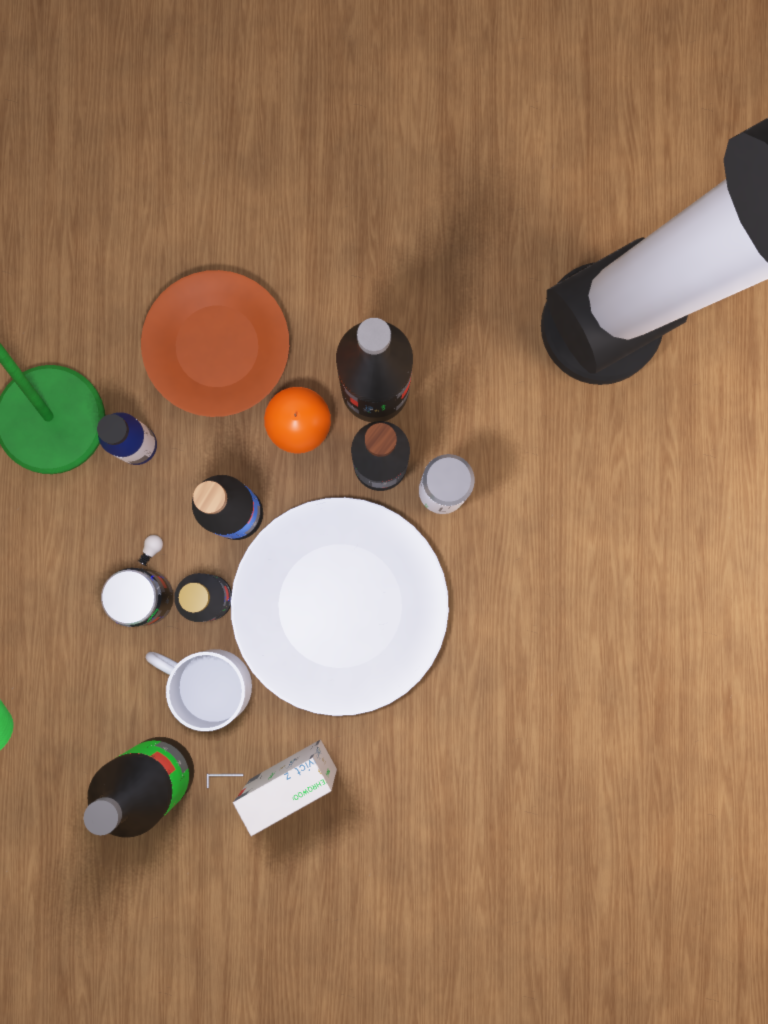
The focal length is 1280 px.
If I'm looking through this camera, how far away is the jar at x=137, y=597? 4.3ft.
Estimate how far from the lens the bottle at x=138, y=788 is. 3.9ft.
Looking at this photo, what's the depth of point x=199, y=338? 4.7ft.
Find the distance between point x=152, y=147 and the bottle at x=138, y=788. 2.4ft.
How much distance separates the camera from point x=50, y=436? 4.7ft.
How far off is point x=278, y=410 from whoever took this picture? 4.5ft.
Is point x=152, y=147 less than 7ft out from the lens? Yes.
If I drew a straight line from point x=278, y=410 to the jar at x=137, y=597, how long would it be? 0.8ft.
